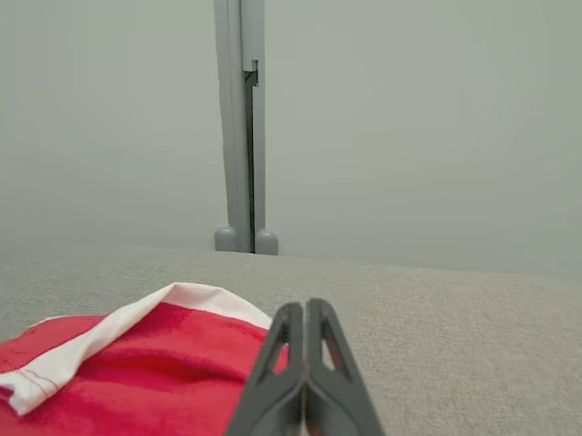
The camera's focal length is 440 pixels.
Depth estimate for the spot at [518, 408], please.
24.2 centimeters.

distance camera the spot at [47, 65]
70.6 centimeters.

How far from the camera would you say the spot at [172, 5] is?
65.4 centimeters.

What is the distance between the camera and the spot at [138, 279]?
36.2 centimeters.

